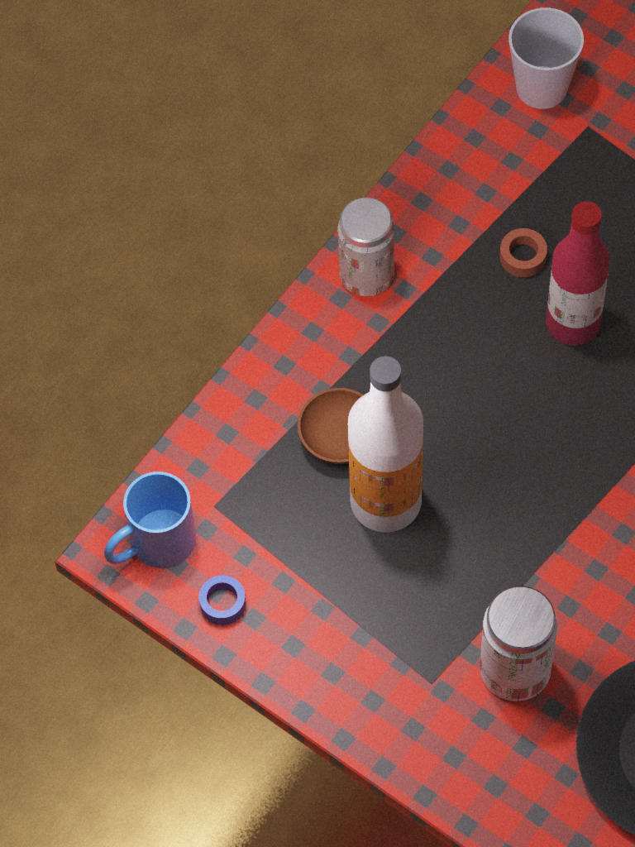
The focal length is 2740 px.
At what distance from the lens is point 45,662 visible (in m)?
3.812

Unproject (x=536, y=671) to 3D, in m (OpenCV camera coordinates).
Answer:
(0.219, 0.248, 2.741)

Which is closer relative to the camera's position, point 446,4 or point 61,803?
point 61,803

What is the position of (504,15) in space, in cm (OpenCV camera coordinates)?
(29.2, -63.6, 427.1)

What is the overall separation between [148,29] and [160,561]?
160.0 centimetres

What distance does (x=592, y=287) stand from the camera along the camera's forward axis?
2.879 m

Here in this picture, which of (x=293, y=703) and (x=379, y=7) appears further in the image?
(x=379, y=7)

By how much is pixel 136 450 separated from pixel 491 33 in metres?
0.890

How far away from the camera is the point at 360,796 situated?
371.5 centimetres

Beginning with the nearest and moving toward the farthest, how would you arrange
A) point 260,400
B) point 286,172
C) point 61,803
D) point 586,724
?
1. point 586,724
2. point 260,400
3. point 61,803
4. point 286,172

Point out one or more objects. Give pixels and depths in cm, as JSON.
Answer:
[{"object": "jar", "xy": [366, 246], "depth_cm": 292.6}]

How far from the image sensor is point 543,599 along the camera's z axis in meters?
2.706

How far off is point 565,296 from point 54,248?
1378 millimetres

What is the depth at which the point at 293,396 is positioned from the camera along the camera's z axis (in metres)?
2.973

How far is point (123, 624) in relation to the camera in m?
3.834

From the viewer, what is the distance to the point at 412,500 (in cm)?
285.6

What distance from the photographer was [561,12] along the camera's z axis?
3068mm

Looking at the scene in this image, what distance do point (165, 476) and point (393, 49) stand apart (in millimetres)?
1574
